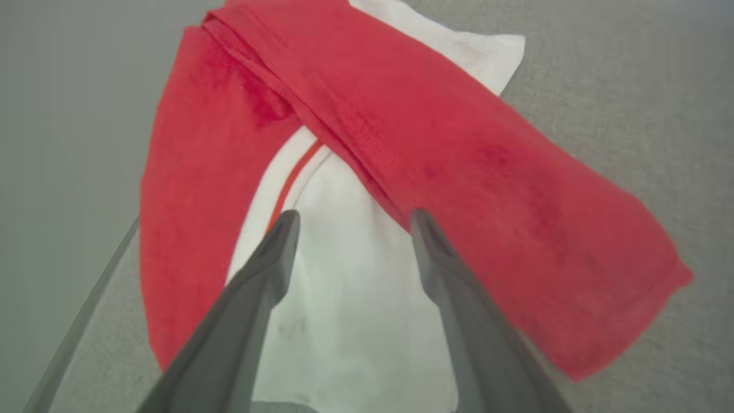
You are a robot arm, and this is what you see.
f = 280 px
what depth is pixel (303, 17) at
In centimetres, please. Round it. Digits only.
16
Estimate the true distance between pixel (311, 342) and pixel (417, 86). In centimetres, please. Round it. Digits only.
13
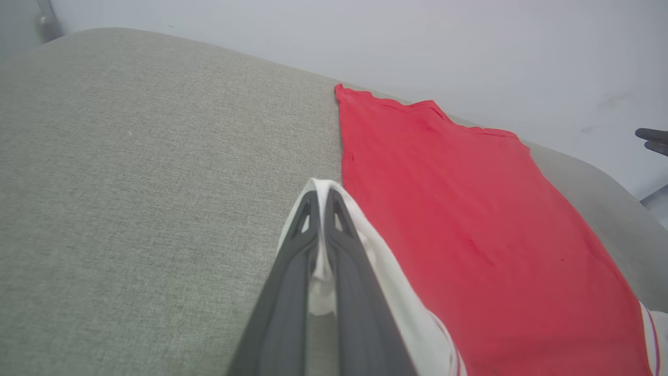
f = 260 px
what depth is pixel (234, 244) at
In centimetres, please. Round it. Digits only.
18
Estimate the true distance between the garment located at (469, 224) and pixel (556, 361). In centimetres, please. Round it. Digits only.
13
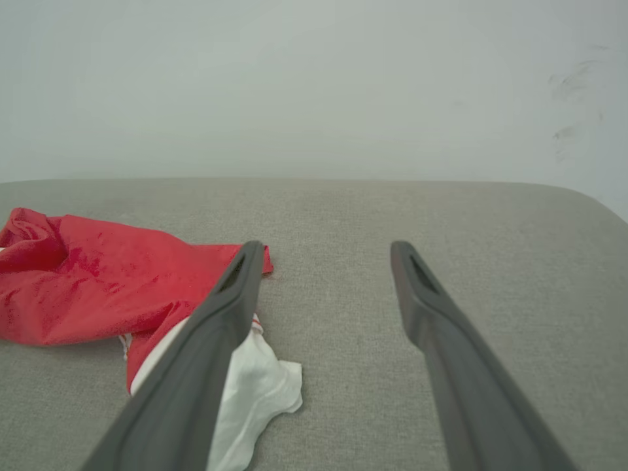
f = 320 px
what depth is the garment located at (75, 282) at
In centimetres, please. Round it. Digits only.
29
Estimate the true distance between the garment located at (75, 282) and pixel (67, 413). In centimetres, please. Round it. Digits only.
11
